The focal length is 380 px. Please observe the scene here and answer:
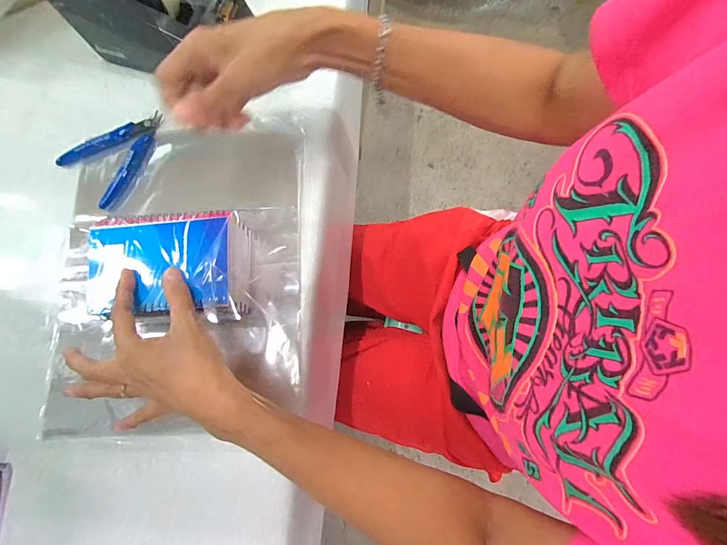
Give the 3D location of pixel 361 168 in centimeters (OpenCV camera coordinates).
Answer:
(-0.6, -34.2, 124.2)

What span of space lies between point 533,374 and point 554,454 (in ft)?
0.153

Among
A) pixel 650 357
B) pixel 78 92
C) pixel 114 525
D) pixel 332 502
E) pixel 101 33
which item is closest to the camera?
pixel 650 357

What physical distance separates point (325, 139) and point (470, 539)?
0.389 m

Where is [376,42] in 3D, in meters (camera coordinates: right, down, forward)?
(0.010, -0.177, 0.292)

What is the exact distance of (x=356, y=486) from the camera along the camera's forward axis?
0.265 meters

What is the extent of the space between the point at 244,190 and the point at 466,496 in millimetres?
387

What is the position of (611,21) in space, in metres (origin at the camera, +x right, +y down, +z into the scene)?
(0.139, -0.141, 0.213)

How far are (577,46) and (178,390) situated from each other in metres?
1.545

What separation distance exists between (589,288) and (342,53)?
247 mm

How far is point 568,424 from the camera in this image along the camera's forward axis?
0.216 meters

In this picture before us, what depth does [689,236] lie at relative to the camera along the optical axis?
17.4 centimetres

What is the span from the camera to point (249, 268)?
1.281 feet

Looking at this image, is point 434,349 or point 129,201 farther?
point 434,349

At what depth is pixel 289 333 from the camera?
0.381 meters

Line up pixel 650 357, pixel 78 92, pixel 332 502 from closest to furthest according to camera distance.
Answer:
pixel 650 357 → pixel 332 502 → pixel 78 92

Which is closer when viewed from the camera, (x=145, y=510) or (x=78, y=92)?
(x=145, y=510)

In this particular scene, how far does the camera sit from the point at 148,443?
1.166ft

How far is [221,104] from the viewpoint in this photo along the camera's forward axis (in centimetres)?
29.7

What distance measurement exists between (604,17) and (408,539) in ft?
1.133

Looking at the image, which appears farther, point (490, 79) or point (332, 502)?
point (490, 79)

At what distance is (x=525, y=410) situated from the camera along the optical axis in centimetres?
24.4

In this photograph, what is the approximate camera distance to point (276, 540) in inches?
13.61
